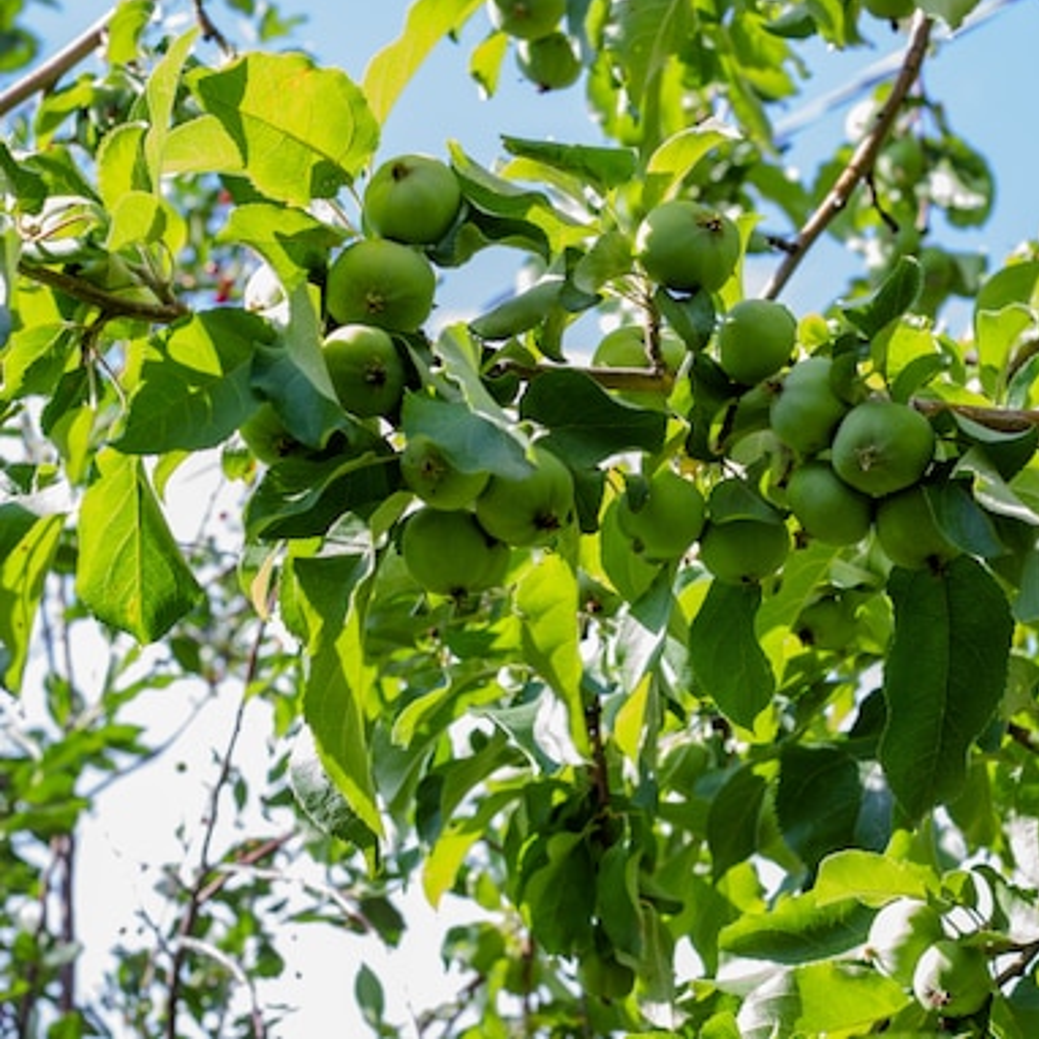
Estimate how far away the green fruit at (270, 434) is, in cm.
147.0
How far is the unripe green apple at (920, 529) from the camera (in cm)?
148.6
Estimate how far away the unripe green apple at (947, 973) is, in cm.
146.4
